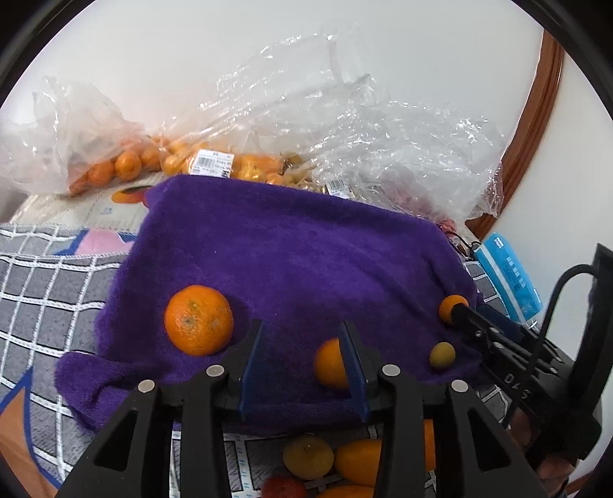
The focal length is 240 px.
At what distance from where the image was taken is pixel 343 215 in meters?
0.26

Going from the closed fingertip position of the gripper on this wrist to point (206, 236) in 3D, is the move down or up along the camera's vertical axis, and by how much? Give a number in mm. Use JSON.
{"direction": "up", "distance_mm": 61}

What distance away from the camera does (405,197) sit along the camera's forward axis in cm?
28.9

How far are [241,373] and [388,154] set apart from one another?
0.28 metres

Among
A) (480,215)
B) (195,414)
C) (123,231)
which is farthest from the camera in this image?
(480,215)

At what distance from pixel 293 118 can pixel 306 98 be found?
36 mm

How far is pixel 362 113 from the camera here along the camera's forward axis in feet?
0.82

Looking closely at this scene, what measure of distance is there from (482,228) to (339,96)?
1.752 feet

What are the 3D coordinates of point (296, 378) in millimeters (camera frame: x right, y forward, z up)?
(-4, 137, -71)

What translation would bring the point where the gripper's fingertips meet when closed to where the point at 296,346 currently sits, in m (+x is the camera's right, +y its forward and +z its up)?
(-0.004, 0.023, -0.019)

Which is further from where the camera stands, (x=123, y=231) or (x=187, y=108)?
(x=187, y=108)

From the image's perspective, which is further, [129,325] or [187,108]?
[187,108]

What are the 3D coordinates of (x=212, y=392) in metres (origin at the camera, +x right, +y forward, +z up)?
(-0.031, 0.068, -0.043)

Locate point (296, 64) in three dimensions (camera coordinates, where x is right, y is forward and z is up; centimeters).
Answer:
(-0.8, 20.0, 23.4)

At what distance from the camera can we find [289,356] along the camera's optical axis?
0.484 ft

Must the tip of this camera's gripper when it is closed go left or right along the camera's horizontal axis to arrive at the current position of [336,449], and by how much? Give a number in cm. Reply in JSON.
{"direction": "right", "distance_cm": 2.0}

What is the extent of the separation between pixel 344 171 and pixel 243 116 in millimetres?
143

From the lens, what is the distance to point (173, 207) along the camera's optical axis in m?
0.17

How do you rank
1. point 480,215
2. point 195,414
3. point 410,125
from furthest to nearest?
1. point 480,215
2. point 410,125
3. point 195,414

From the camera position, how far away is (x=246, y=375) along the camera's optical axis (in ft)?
0.26

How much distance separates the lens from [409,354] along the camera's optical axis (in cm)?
17.2

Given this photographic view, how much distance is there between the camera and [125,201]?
200 mm

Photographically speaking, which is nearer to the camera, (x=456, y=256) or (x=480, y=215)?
(x=456, y=256)

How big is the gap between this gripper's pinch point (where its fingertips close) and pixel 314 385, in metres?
0.04

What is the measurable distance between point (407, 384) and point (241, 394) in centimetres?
5.7

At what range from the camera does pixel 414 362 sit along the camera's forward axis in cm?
16.7

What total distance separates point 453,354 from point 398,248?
0.15 m
